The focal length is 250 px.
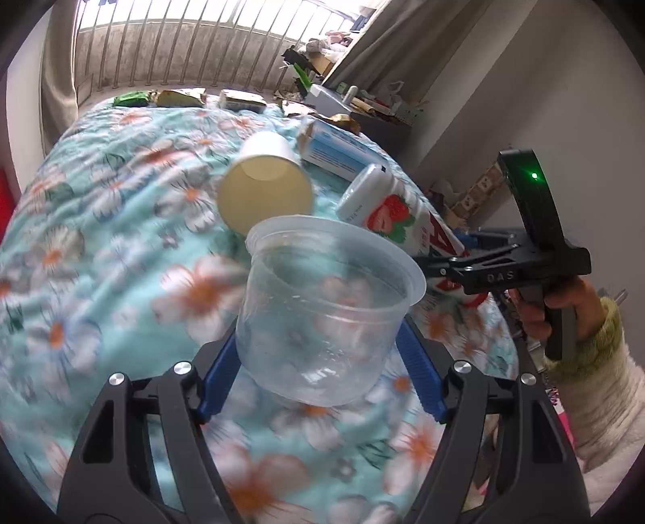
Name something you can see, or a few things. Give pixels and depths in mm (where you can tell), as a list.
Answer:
- paper cup (265, 181): 159 mm
- cluttered desk (363, 105): 1058 mm
- fuzzy sleeve (596, 362)
- flowered bedspread (120, 241): 130 mm
- clear plastic cup (322, 306)
- blue box (343, 153): 284 mm

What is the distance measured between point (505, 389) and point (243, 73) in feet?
7.894

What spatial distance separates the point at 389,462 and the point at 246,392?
10.4 cm

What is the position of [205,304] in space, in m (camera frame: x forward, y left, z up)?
(0.136, 0.071, -0.028)

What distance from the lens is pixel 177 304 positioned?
0.127 metres

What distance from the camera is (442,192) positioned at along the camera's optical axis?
163.5cm

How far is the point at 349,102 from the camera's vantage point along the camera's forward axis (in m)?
1.032

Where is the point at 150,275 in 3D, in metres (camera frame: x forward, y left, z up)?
(0.129, 0.110, -0.012)

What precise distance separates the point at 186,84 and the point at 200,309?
7.333ft

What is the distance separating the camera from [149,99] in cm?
25.1

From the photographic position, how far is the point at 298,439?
0.364ft

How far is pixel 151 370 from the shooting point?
9.8cm

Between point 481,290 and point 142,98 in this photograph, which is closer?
point 481,290

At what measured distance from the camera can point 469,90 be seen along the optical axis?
40.62 inches

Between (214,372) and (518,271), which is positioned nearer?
(214,372)

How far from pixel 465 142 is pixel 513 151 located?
1727 mm

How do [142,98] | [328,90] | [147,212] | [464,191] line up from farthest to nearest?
[464,191] → [328,90] → [142,98] → [147,212]

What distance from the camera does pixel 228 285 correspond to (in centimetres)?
15.1
